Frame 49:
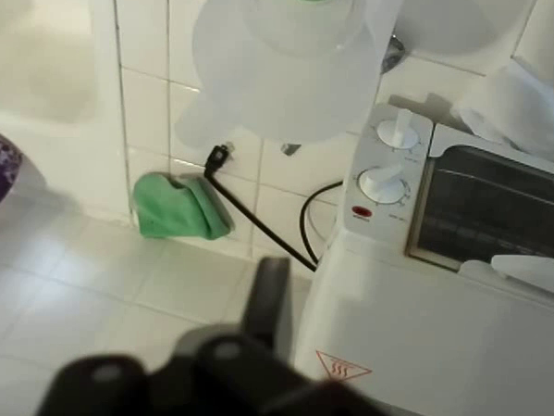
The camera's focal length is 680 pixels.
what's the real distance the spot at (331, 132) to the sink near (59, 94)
My estimate is 55.7 cm.
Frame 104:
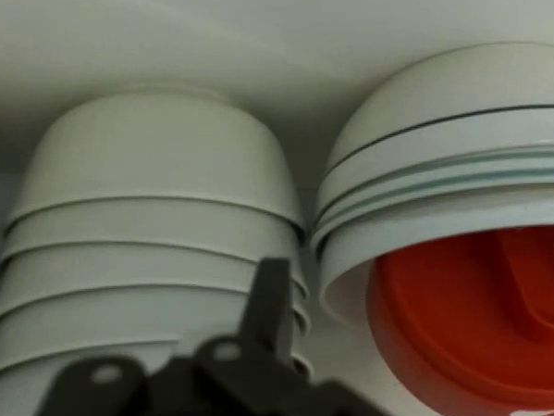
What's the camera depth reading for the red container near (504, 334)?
Its depth is about 26.3 cm.
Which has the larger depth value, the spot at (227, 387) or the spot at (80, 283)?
The spot at (80, 283) sits farther back.
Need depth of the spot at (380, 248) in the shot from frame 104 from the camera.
It's about 26.4 cm away.
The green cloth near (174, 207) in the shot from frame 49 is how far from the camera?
I'd estimate 86.1 cm.
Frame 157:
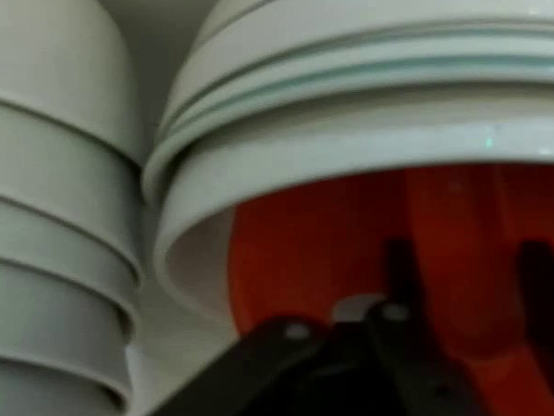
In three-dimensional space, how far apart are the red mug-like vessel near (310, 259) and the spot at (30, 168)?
Estimated: 7.2 cm.
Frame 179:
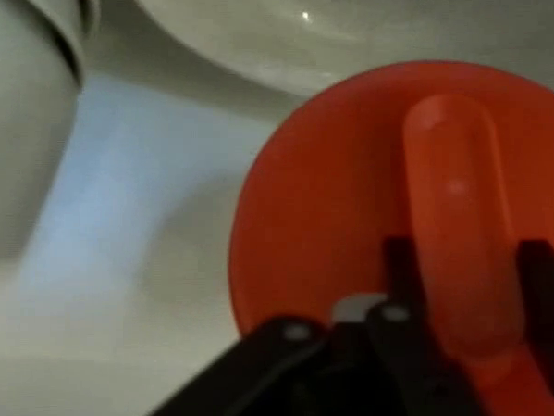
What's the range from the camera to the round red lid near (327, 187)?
It's about 17.8 cm away.
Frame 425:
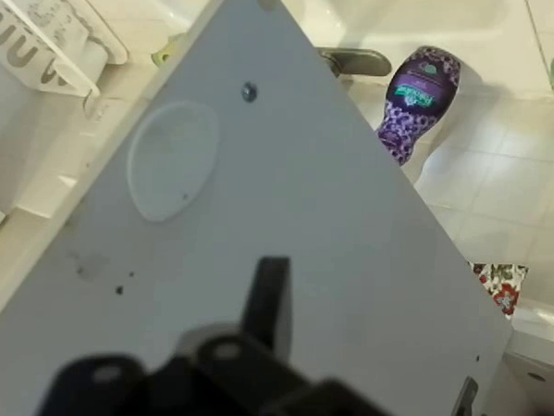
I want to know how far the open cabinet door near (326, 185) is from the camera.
Its depth is about 35.7 cm.
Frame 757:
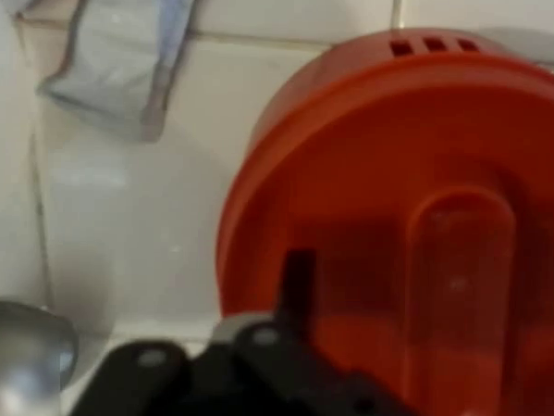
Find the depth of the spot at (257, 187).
About 15.7 cm.
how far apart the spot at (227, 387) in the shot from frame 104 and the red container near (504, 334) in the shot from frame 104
I get 18.6 cm.
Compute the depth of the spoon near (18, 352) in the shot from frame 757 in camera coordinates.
23.4 cm.
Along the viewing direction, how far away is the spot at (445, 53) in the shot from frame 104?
29.7 cm.
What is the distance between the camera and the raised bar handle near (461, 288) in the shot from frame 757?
Estimated at 15.4 cm.
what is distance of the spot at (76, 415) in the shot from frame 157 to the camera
Roughly 17.2 cm from the viewpoint.
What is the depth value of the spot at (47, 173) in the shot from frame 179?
Around 22.5 cm.
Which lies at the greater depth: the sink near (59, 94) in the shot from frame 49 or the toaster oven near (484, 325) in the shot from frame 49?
the sink
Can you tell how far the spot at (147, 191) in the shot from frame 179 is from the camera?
It's about 32.4 cm away.
